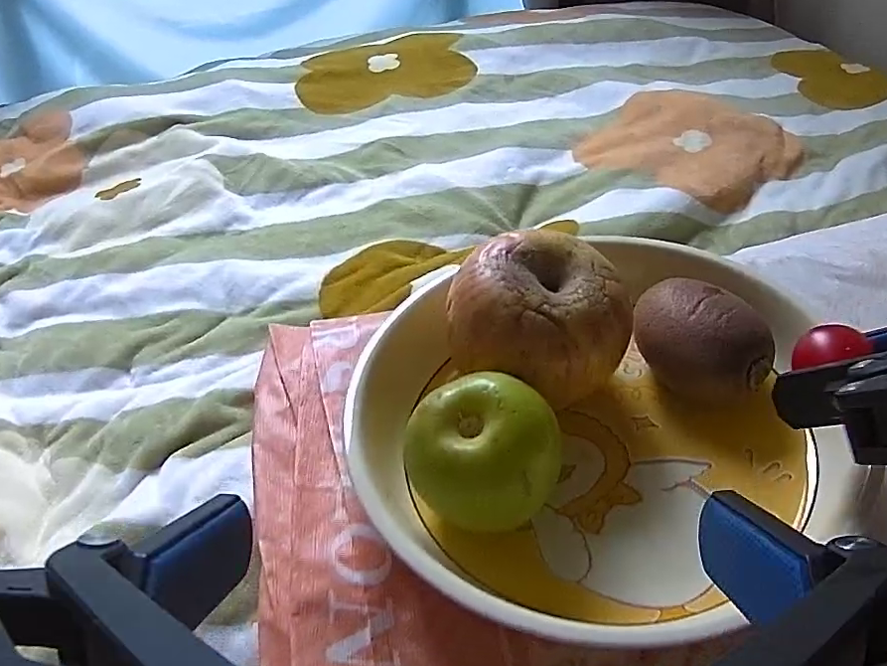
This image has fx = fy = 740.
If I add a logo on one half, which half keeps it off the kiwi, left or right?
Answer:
left
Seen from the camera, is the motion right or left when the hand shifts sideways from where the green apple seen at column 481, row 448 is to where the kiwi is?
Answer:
right
